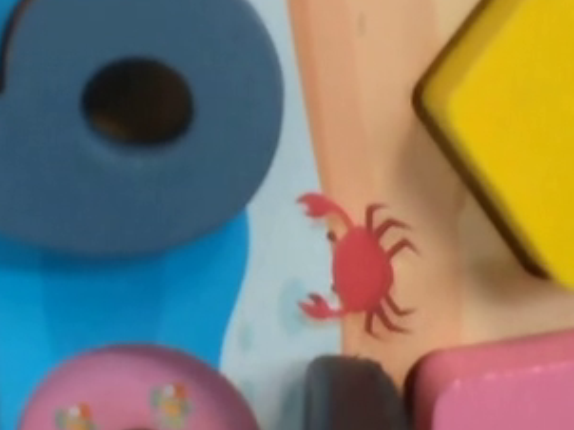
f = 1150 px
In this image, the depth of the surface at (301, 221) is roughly 11.9 cm.
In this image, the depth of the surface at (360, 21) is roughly 11.3 cm.
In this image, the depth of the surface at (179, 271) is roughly 11.9 cm.
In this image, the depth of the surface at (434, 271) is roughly 12.2 cm.
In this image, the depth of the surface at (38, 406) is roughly 12.6 cm.
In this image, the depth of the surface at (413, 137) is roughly 11.7 cm.
